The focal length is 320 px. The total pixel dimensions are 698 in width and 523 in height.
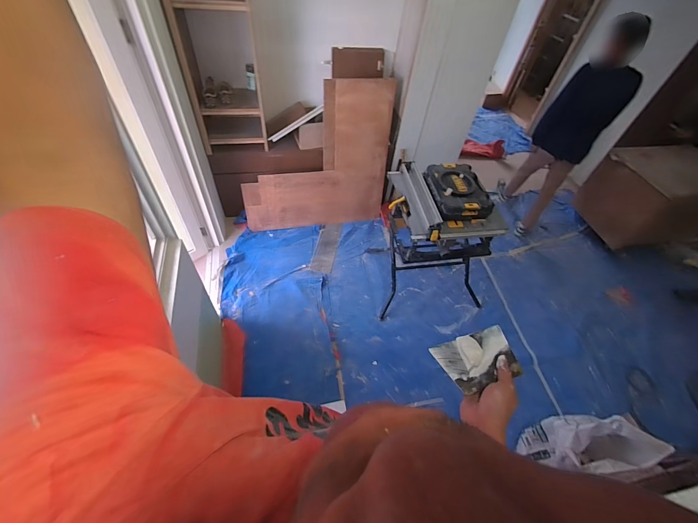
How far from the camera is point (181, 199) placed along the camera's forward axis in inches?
90.36

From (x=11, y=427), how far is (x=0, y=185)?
150mm

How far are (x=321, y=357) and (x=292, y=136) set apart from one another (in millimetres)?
1764

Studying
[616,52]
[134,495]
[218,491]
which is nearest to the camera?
[134,495]

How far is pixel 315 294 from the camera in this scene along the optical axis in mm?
2560

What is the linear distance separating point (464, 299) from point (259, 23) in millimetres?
2465

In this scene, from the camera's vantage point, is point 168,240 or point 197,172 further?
point 197,172

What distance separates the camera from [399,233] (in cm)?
230.7

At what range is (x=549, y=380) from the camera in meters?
2.366

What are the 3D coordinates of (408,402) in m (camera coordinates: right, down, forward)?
(0.387, 0.923, 2.095)

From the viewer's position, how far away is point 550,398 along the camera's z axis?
2.160m

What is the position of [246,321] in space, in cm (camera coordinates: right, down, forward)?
(-76.4, 45.1, 239.4)

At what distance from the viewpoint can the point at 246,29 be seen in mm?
2174

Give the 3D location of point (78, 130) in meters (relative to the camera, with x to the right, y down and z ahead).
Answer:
(-0.183, -0.088, 0.218)

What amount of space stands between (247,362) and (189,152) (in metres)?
1.470

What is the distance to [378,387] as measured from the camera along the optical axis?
2.169 m

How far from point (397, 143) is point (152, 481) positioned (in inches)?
114.42

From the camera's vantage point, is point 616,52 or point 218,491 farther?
point 616,52

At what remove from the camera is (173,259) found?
1.569m

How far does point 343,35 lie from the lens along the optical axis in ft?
7.615

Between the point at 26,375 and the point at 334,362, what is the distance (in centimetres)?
217.8

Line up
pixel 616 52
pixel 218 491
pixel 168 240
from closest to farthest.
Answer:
pixel 218 491 → pixel 168 240 → pixel 616 52
